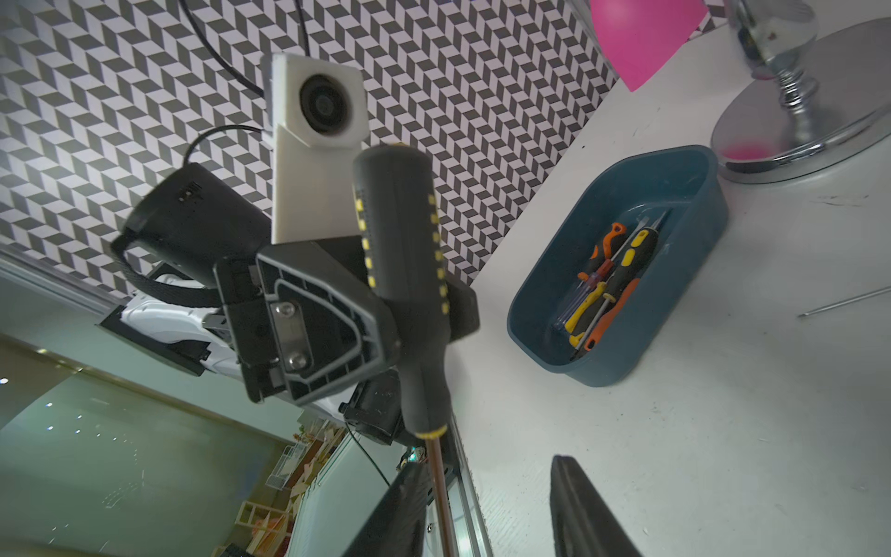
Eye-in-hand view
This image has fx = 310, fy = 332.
Query: With respect to the gripper, is the storage box at pixel (x=713, y=203) located on the left or on the right?
Result: I'd say right.
Query: The black handle at pixel (x=399, y=231), left or right of the fingertips, and how much?
Result: Close to 1.9 centimeters left.
Query: What is the projected distance from the fingertips to the storage box at pixel (x=713, y=203) along the approach direction?
Result: About 19.7 centimeters along the axis.
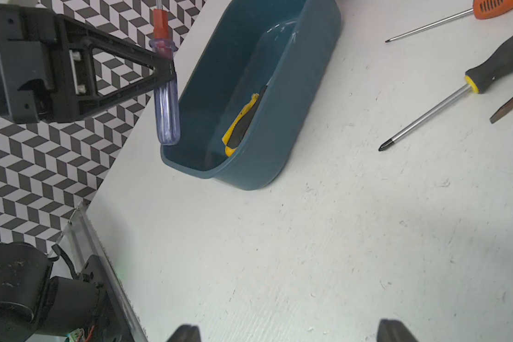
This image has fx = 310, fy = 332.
Query: With respect to the gripper, is the blue-handled screwdriver at pixel (x=167, y=116) located on the left or on the right?
Result: I'd say left.
Query: The storage box at pixel (x=262, y=144), left or right of the fingertips, and how much?
Result: Close to 0.5 centimeters left.
Query: What is the projected distance from the fingertips to the blue-handled screwdriver at pixel (x=167, y=116) along the approach direction?
Result: About 18.8 centimeters along the axis.
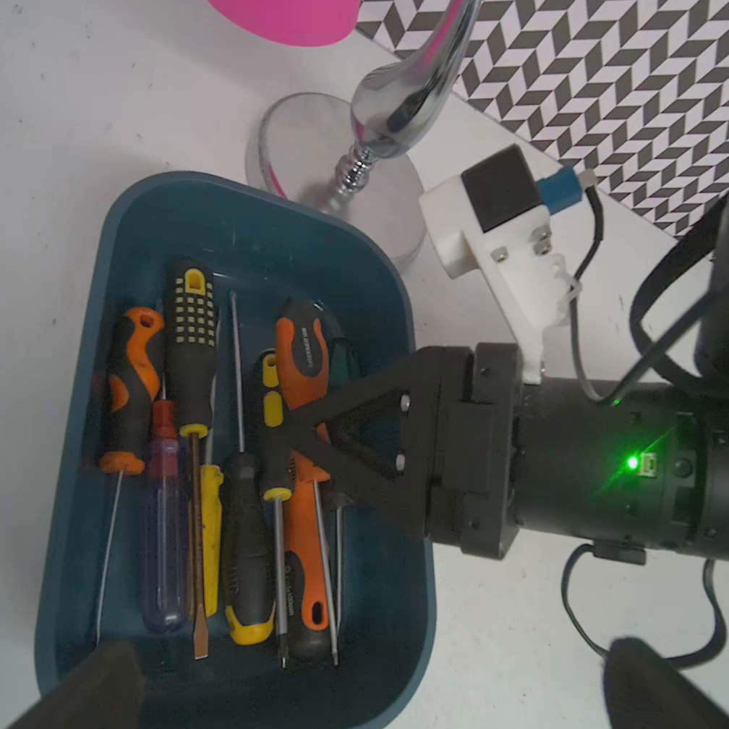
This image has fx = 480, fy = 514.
Query: With respect to the gripper, is the orange-and-black screwdriver at pixel (x=301, y=354) located on the left or on the right?
Result: I'd say left.
Query: What is the projected distance from the fingertips to the orange-and-black screwdriver at pixel (x=301, y=354) along the approach direction?
Result: About 18.8 centimeters along the axis.
